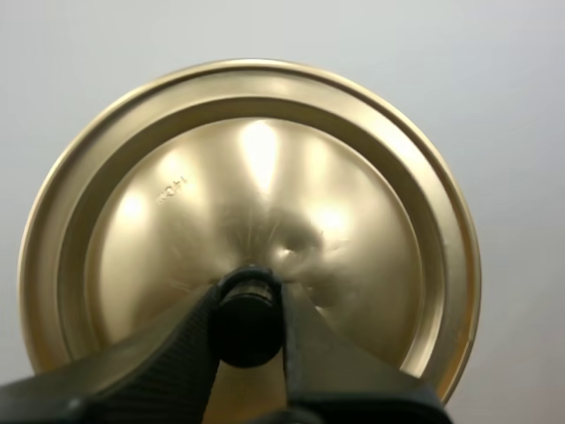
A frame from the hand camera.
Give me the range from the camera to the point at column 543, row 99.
~0.372 m
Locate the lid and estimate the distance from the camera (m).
column 247, row 213, 0.149 m
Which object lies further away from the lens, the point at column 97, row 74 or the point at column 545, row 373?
The point at column 545, row 373
